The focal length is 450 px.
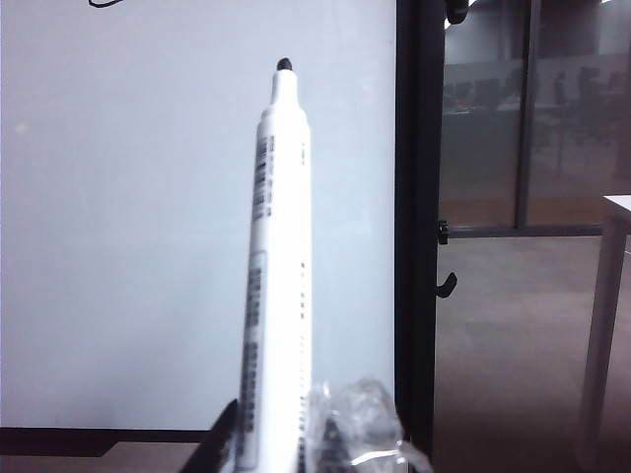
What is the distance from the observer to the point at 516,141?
2.758 meters

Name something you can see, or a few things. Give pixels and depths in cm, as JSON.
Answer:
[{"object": "marker pen", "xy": [275, 287], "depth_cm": 9.6}, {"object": "whiteboard", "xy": [138, 247], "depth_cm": 43.6}]

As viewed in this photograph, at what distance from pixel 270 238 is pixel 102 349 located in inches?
17.58

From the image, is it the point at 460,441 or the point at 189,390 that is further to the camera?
the point at 460,441

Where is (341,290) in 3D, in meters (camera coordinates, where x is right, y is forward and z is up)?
(0.020, 0.444, -0.055)

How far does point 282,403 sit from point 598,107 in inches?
123.66

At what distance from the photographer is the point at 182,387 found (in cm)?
48.3

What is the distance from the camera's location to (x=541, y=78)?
2.631 meters

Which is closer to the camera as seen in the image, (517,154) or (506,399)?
(506,399)

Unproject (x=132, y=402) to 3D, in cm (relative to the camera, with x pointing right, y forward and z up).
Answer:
(-20.5, 49.0, -18.2)

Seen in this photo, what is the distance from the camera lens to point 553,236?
2975 mm

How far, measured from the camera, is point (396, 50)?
374mm

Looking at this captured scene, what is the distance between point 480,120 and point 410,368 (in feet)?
8.476

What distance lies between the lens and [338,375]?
0.473 meters

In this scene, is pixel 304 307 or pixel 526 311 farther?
pixel 526 311

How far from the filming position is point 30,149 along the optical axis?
16.09 inches

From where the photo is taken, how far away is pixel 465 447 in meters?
1.337

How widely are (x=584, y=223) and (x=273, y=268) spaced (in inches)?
127.83
